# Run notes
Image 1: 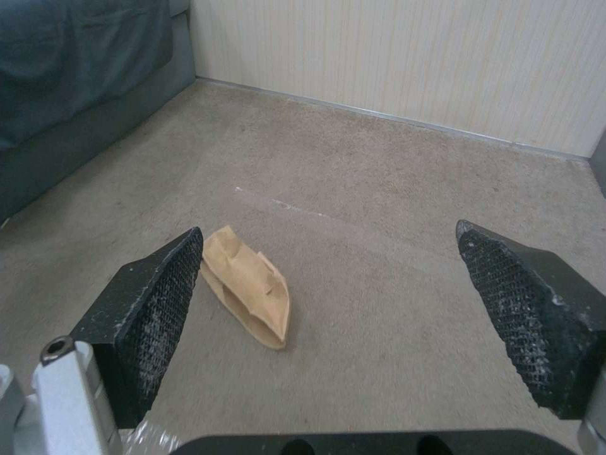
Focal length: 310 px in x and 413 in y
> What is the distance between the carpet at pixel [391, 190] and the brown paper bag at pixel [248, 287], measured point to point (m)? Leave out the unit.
0.400
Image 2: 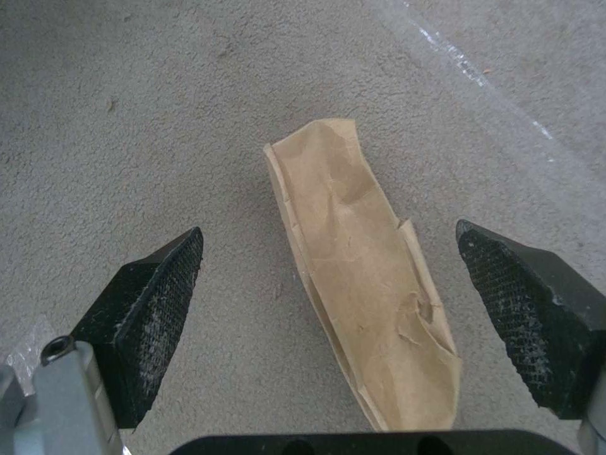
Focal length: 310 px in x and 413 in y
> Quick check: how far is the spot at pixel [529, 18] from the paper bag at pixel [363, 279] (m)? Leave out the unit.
0.249
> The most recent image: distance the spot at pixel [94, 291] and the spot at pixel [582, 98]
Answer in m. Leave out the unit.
0.405
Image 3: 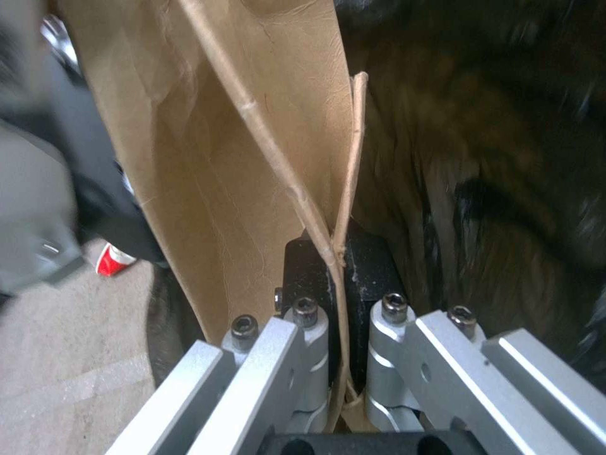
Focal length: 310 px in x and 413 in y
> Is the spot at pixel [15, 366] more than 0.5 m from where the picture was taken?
yep
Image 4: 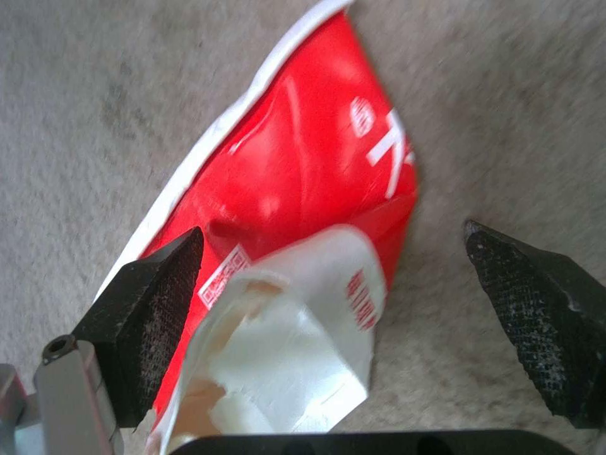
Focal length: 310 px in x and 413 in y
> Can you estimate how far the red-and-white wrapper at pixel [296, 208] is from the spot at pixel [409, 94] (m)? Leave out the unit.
0.061
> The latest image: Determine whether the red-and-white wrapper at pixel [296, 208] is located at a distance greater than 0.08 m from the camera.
yep
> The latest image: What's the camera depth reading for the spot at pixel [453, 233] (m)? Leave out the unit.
0.136
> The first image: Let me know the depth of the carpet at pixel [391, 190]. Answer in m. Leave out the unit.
0.711
